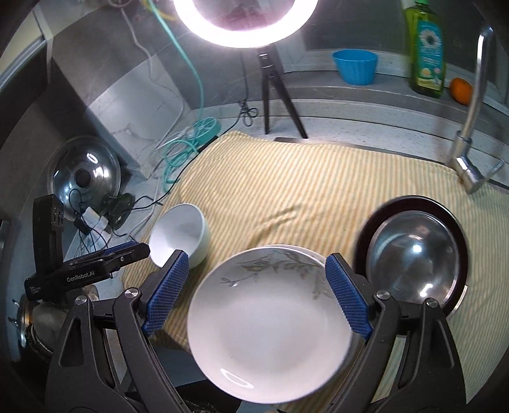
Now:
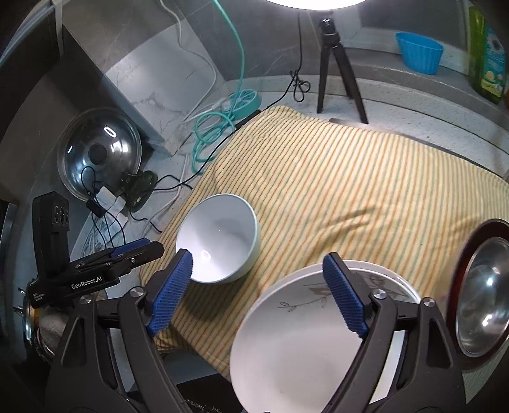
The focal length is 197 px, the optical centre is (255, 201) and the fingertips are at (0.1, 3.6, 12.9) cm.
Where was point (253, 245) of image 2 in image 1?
[201, 240]
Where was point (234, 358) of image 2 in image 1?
[190, 330]
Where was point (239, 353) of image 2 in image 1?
[194, 325]
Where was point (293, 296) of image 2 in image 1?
[231, 273]
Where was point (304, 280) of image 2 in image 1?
[237, 260]
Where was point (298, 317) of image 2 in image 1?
[239, 290]
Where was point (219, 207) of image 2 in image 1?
[179, 215]
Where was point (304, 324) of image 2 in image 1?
[243, 296]
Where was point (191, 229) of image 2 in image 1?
[160, 234]
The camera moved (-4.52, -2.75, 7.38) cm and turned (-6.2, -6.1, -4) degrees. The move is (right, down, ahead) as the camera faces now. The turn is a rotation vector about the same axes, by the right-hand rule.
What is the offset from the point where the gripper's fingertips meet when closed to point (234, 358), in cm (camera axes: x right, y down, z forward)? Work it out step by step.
In image 1: (190, 330)
Lens distortion: too large to triangulate
Depth ≈ 13.7 cm
Right of the camera ≈ -1.9 cm
Down from the camera ≈ 14.5 cm
From the fingertips = (right, down, depth) - fingertips = (-1.9, 14.5, 13.7) - (0.1, 3.6, 12.9) = (-2.0, 10.9, 0.8) cm
If I closed now, would that point be between the fingertips? no
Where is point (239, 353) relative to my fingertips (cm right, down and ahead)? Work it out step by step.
In image 1: (194, 325)
Lens distortion: too large to triangulate
Depth ≈ 14.1 cm
Right of the camera ≈ -1.4 cm
Down from the camera ≈ 14.0 cm
From the fingertips = (right, down, depth) - fingertips = (-1.4, 14.0, 14.1) - (0.1, 3.6, 12.9) = (-1.5, 10.4, 1.2) cm
If I closed now, would that point be between the fingertips? no
